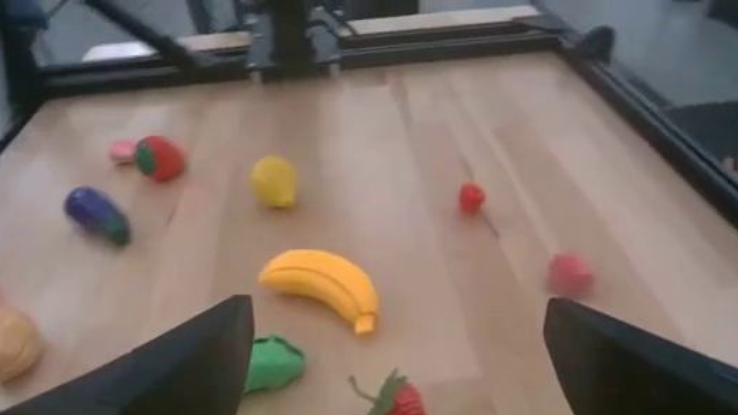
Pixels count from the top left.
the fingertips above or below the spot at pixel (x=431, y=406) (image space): above
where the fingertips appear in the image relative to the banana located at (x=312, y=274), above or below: below
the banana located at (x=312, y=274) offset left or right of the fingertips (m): left: 0.039
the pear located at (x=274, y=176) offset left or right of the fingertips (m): left: 0.080
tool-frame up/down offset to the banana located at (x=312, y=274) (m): down: 0.076
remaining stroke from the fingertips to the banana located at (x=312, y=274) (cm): 20.9
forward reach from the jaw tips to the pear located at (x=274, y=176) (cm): 31.0
